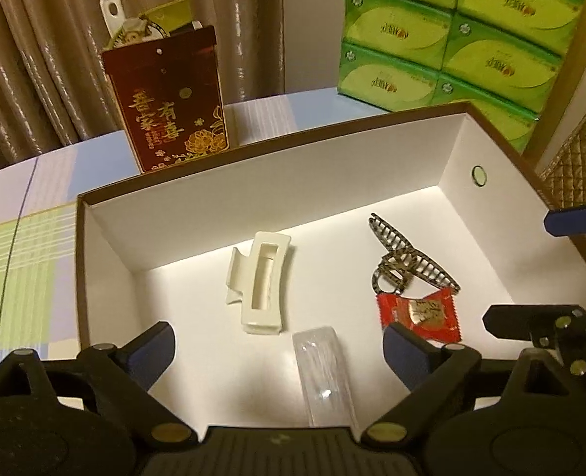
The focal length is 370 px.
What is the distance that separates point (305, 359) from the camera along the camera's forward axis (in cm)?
21.9

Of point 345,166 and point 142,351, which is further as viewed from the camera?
point 345,166

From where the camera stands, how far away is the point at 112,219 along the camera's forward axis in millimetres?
241

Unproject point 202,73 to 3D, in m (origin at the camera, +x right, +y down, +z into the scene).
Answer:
(-0.075, -0.138, 0.283)

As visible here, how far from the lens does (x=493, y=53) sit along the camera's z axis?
308 mm

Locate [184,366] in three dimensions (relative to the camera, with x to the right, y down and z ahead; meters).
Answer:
(-0.082, 0.098, 0.263)

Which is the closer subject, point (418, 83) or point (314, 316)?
point (314, 316)

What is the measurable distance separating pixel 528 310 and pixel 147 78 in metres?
0.30

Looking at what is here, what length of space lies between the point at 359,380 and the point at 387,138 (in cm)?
18.8

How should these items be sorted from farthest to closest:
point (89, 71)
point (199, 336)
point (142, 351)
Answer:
1. point (89, 71)
2. point (199, 336)
3. point (142, 351)

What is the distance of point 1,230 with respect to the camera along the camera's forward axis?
335 millimetres

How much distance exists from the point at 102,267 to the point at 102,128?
117.9cm

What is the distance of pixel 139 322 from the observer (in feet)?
0.90

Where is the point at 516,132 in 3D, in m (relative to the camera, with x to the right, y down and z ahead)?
(0.257, -0.121, 0.356)

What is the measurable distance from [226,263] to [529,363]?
262 millimetres

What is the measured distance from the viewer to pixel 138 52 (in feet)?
0.80

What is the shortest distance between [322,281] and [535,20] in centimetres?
33.0

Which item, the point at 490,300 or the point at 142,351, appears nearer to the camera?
the point at 142,351

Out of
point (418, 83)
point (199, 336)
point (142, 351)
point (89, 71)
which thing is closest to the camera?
point (142, 351)

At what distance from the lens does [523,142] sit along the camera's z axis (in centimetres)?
35.8

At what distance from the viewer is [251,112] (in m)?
0.43

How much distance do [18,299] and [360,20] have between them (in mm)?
467

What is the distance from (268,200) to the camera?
0.943 feet
